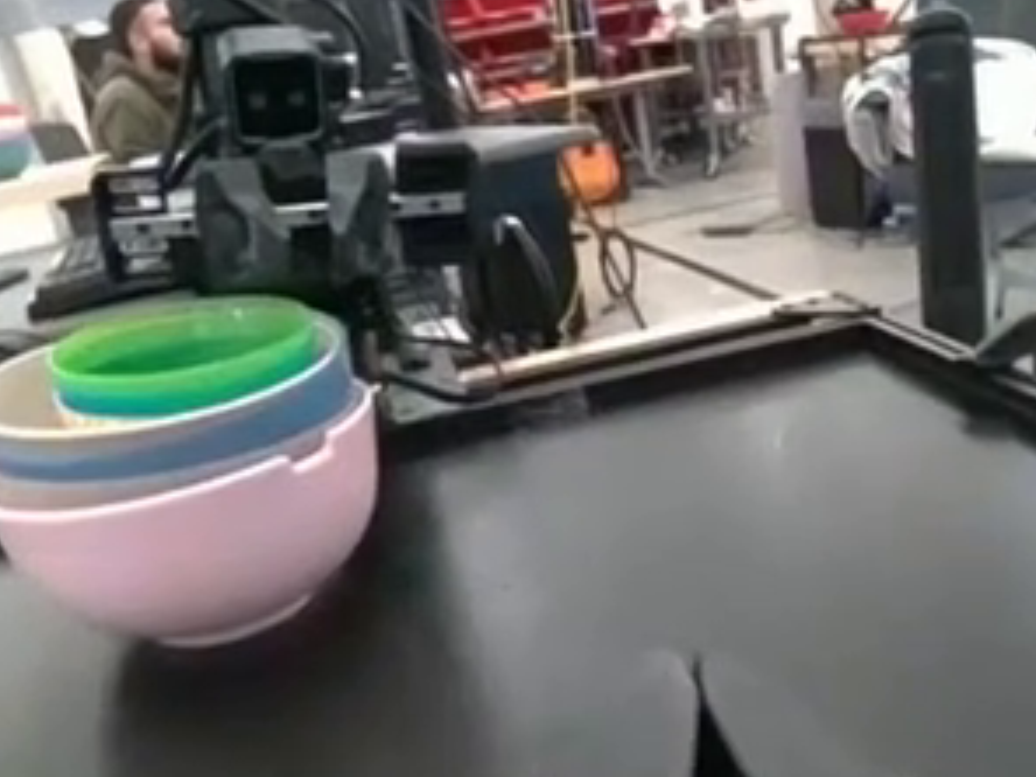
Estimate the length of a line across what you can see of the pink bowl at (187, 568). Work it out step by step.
Actual size ≈ 15.3 cm
Edges: (36, 580), (372, 496)
Apparent size = √((372 - 36)² + (580 - 496)²) = 346 px
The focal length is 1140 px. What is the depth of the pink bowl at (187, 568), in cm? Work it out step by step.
Distance from the camera = focal length × actual size / apparent size = 1140 × 15.3 / 346 = 50.4 cm
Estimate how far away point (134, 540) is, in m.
0.477
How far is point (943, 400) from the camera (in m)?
0.726
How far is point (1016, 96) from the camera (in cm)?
352.5
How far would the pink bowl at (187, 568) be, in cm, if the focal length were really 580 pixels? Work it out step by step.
Distance from the camera = focal length × actual size / apparent size = 580 × 15.3 / 346 = 25.6 cm
